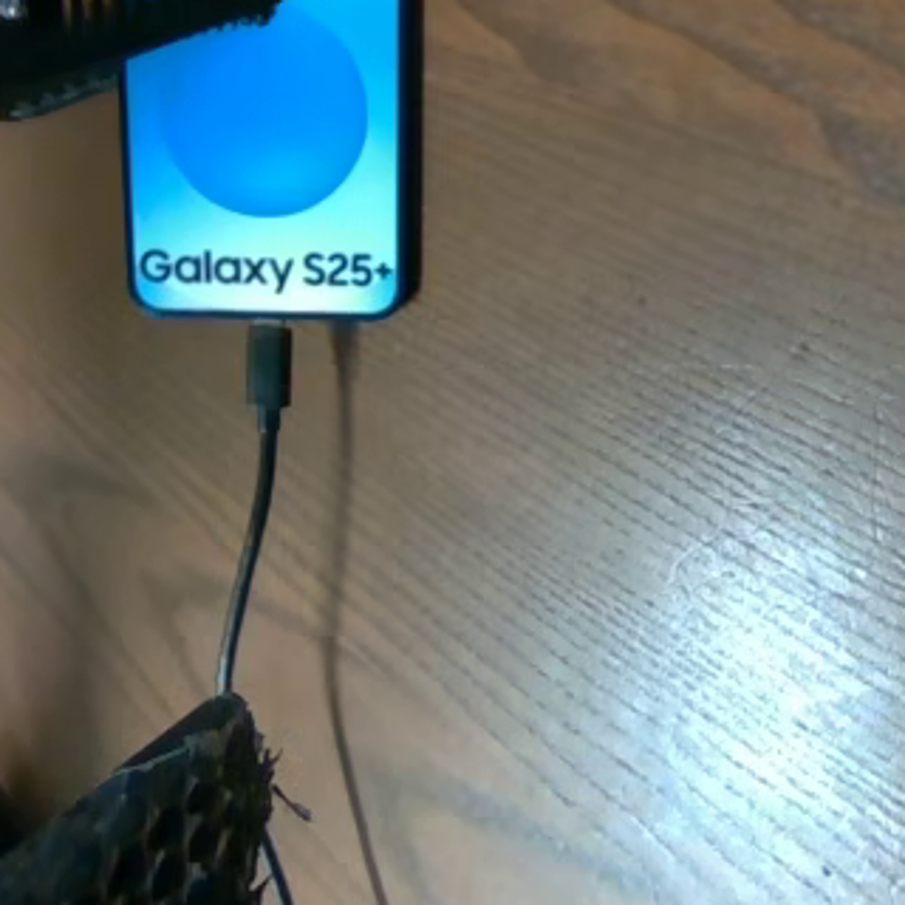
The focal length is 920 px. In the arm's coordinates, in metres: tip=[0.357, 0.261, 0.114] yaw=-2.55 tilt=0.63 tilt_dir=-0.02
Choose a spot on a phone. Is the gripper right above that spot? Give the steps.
Phone: pixel (270, 108)
Spot straight below the gripper: (856, 537)
Offset right in the image ≈ -0.154 m
Offset up in the image ≈ 0.104 m
Image right, in the arm's axes = (cos(yaw), sin(yaw)) = (cos(-2.55), sin(-2.55)) = (-0.830, -0.558)
Image up, in the arm's axes = (-sin(yaw), cos(yaw)) = (0.558, -0.830)
Move = offset right × image right + offset up × image up = -0.154 × (-0.830, -0.558) + 0.104 × (0.558, -0.830) = (0.186, 0.000) m
Goal = tip + move = (0.357, 0.261) + (0.186, 0.000) = (0.543, 0.261) m
Length of the move = √(0.186² + 0.000²) = 0.186 m
Lined up (within 0.02 m)? 0.186 ≥ 0.02, so no
